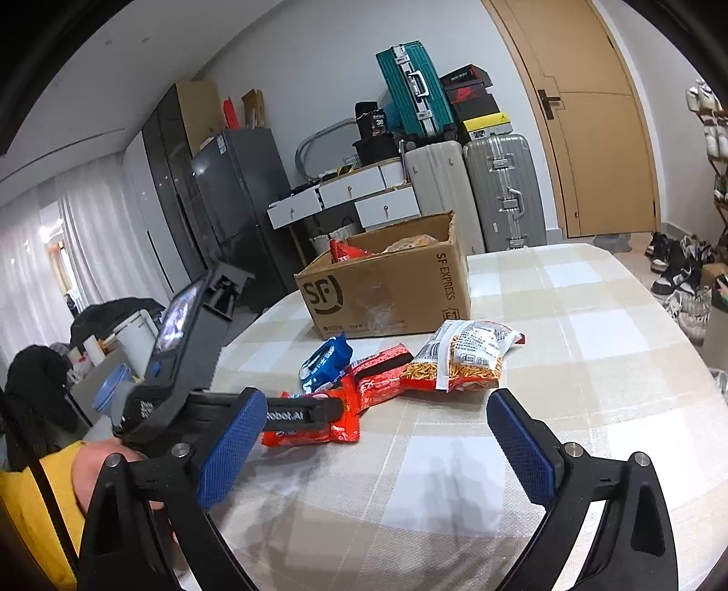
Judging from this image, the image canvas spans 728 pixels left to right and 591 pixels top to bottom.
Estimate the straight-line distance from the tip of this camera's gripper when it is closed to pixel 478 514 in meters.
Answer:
0.113

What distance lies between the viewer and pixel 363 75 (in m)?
1.659

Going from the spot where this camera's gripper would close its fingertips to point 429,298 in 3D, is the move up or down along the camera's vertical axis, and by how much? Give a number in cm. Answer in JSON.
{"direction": "up", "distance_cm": 5.7}

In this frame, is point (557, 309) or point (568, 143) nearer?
point (557, 309)

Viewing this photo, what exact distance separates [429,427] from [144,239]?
4066 mm

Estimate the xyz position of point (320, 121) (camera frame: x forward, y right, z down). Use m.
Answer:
(1.980, -0.494, -1.697)

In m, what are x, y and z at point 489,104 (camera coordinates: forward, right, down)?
(1.232, 0.684, -1.283)

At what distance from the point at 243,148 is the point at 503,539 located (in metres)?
2.582

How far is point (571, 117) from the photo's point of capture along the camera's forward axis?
1380 millimetres

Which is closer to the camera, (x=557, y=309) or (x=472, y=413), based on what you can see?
(x=472, y=413)

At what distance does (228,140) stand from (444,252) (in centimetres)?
230.2

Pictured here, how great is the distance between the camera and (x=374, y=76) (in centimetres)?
164.5

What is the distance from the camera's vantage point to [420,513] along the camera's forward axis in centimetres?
15.2

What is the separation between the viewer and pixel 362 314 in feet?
1.193

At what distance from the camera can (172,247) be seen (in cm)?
261.2

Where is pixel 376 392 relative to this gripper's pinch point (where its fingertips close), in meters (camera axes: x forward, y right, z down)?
(0.127, -0.002, 0.035)

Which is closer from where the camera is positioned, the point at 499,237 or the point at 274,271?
the point at 499,237

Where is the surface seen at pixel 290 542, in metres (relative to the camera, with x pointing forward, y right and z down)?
(0.149, -0.064, 0.168)

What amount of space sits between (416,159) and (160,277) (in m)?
3.455

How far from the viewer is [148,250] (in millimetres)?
2700

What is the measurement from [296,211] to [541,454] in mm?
2083

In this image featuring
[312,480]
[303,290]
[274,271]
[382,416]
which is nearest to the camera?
[312,480]

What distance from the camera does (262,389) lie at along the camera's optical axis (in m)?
0.350

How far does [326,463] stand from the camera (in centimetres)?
21.4

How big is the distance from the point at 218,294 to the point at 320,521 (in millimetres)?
173

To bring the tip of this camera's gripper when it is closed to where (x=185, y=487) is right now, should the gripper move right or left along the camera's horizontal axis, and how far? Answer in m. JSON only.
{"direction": "left", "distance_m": 0.049}

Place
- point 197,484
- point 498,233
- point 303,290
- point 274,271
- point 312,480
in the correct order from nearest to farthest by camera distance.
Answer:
point 197,484, point 312,480, point 303,290, point 498,233, point 274,271
